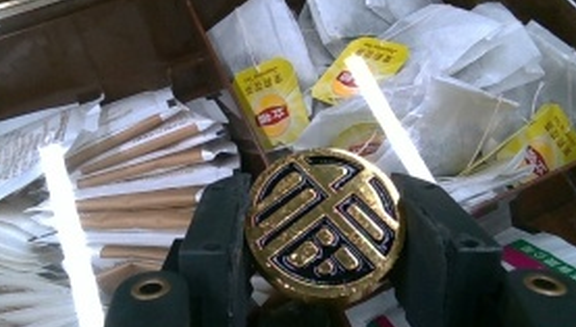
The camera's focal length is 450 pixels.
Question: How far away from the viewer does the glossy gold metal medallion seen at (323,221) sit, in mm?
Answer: 87 millimetres

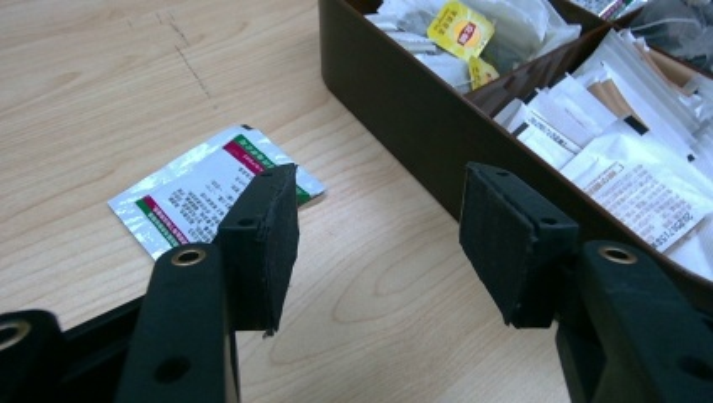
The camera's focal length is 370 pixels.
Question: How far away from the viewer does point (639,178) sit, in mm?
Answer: 147 millimetres

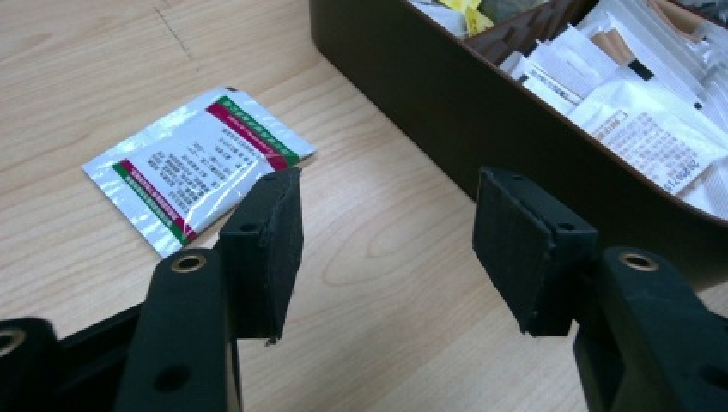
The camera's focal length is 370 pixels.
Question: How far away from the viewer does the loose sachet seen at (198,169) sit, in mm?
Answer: 167 millimetres

